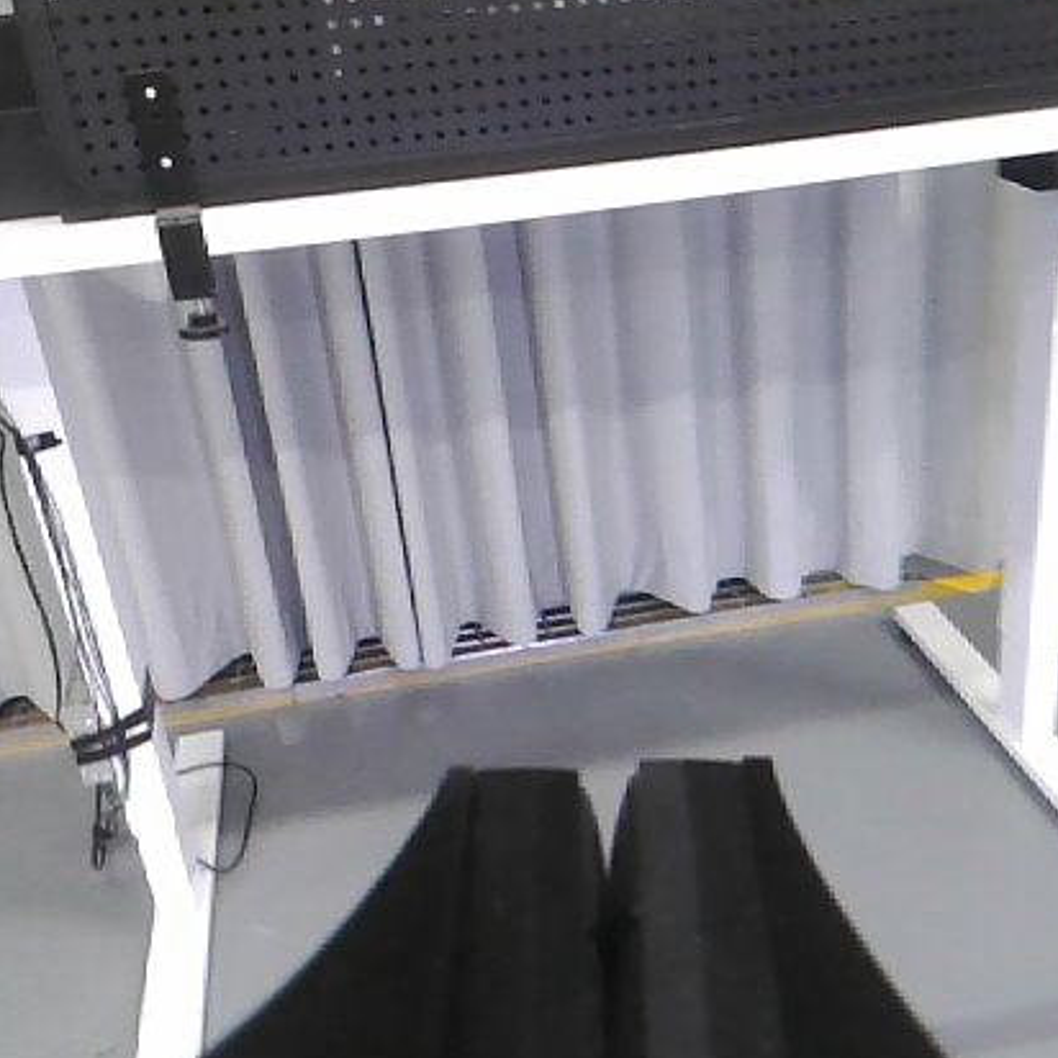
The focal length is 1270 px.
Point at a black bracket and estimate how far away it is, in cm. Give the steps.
Location: (152, 93)
Edges: (146, 72), (208, 337)
Span in the image = sqrt((208 - 146)^2 + (337 - 72)^2) = 272 px
Real span: about 18.2 cm
Distance = focal length * real span / span in the image = 1270 * 18.2 / 272 = 85.0 cm
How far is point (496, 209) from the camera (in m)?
0.93
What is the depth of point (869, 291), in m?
1.78
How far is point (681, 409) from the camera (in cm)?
179.7
